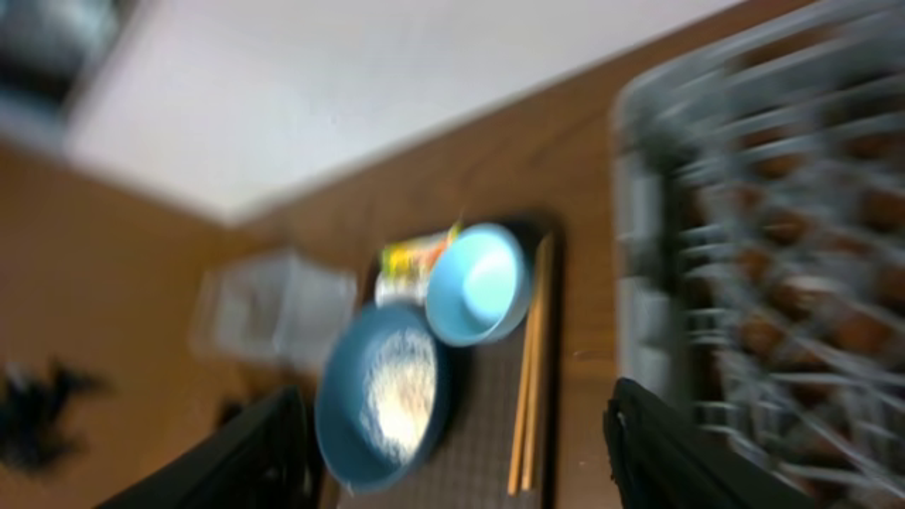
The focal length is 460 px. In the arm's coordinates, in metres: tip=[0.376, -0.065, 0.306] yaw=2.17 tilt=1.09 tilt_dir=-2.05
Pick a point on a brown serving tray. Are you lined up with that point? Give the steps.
Brown serving tray: pixel (460, 480)
Spot straight below the gripper: (759, 465)
Gap right in the image ≈ -0.265 m
Gap up in the image ≈ -0.008 m
Image right, in the arm's axes = (cos(yaw), sin(yaw)) = (cos(2.17), sin(2.17)) = (-0.564, 0.826)
Image up, in the arm's axes = (-sin(yaw), cos(yaw)) = (-0.826, -0.564)
Move = gap right × image right + gap up × image up = -0.265 × (-0.564, 0.826) + (-0.008) × (-0.826, -0.564) = (0.156, -0.214) m
New position = tip + move = (0.376, -0.065) + (0.156, -0.214) = (0.532, -0.279) m
Distance to move = √(0.156² + (-0.214)²) = 0.265 m
Lined up (within 0.02 m)? 0.265 ≥ 0.02, so no
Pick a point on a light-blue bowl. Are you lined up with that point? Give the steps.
Light-blue bowl: pixel (478, 284)
Spot straight below the gripper: (759, 465)
Gap right in the image ≈ -0.231 m
Gap up in the image ≈ 0.190 m
Image right, in the arm's axes = (cos(yaw), sin(yaw)) = (cos(2.17), sin(2.17)) = (-0.564, 0.826)
Image up, in the arm's axes = (-sin(yaw), cos(yaw)) = (-0.826, -0.564)
Move = gap right × image right + gap up × image up = -0.231 × (-0.564, 0.826) + 0.190 × (-0.826, -0.564) = (-0.027, -0.298) m
New position = tip + move = (0.376, -0.065) + (-0.027, -0.298) = (0.349, -0.363) m
Distance to move = √((-0.027)² + (-0.298)²) = 0.299 m
Lined up (within 0.02 m)? 0.299 ≥ 0.02, so no
